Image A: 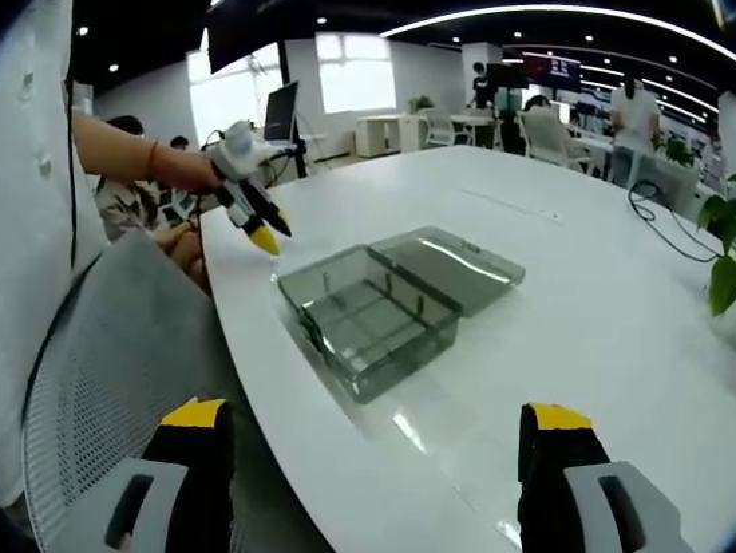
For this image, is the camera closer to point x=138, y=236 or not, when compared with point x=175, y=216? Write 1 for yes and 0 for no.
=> 1
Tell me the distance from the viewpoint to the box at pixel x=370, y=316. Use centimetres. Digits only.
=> 30.6
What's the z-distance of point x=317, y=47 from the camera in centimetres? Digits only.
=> 383.1
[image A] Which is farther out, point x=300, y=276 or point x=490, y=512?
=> point x=300, y=276
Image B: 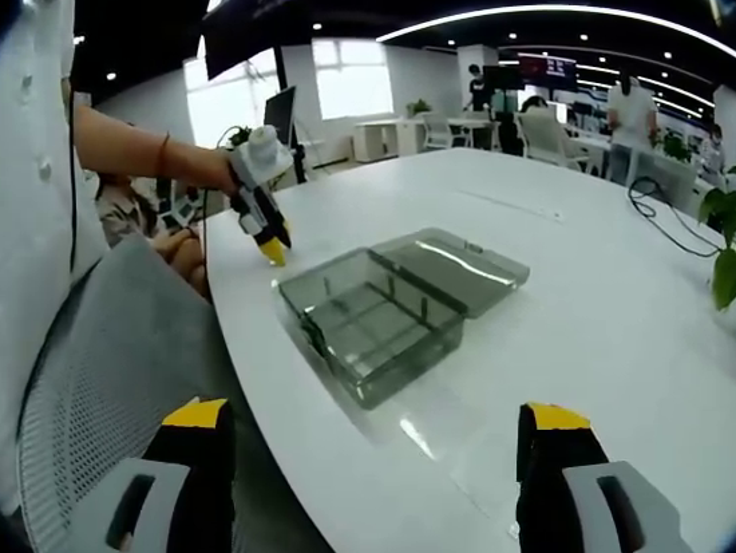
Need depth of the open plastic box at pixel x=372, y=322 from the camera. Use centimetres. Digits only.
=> 29.8
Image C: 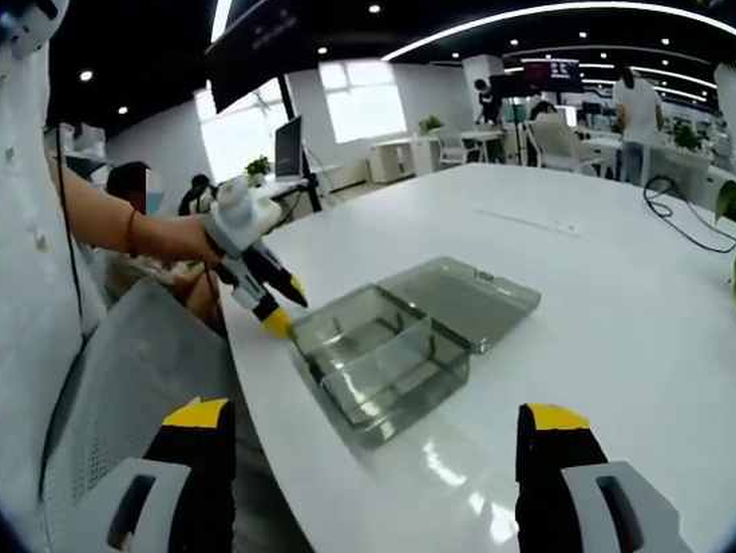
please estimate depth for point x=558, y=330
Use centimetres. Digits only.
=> 25.6
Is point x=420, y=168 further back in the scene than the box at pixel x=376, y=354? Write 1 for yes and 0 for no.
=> 1
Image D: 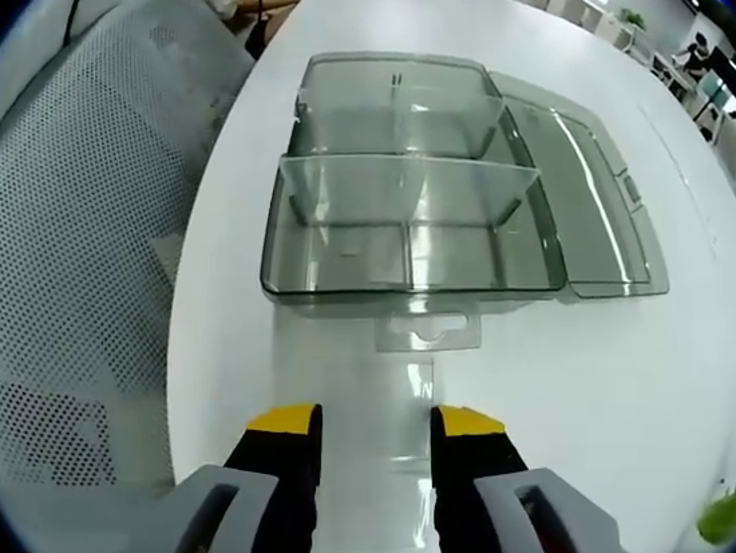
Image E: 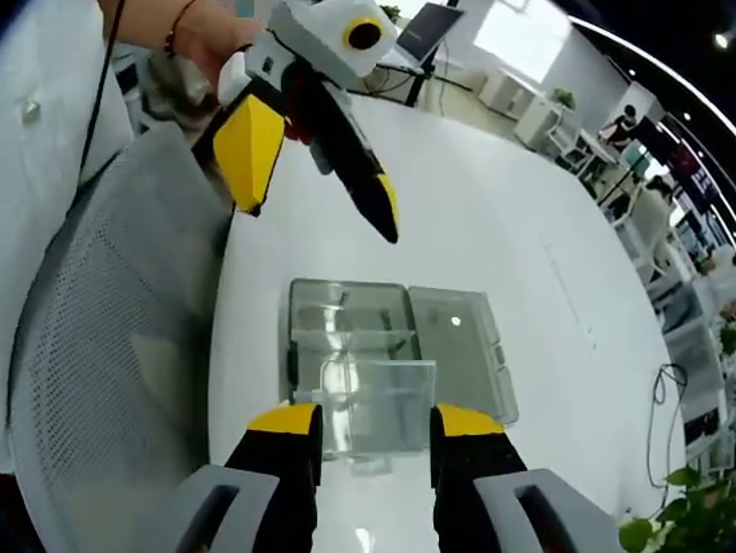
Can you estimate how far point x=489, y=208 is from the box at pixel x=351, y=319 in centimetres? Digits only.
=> 37.9
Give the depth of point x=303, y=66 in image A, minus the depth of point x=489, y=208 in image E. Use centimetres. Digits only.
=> 339.0
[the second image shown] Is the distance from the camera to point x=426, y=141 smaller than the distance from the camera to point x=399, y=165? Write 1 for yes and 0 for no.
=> 0
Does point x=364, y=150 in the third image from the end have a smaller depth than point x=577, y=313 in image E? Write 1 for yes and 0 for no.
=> 0
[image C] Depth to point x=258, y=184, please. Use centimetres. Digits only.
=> 281.2
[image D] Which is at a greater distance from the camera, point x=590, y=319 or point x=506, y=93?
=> point x=506, y=93
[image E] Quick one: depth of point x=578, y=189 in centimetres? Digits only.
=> 85.4
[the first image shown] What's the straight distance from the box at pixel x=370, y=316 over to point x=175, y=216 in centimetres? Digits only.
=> 246.4
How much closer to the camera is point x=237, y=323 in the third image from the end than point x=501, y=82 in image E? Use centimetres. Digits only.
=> 289.0
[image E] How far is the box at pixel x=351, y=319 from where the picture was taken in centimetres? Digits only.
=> 30.4
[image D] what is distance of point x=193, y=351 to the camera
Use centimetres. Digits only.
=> 13.0
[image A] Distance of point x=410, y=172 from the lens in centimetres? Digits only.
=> 81.9
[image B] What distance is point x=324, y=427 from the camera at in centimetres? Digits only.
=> 20.0
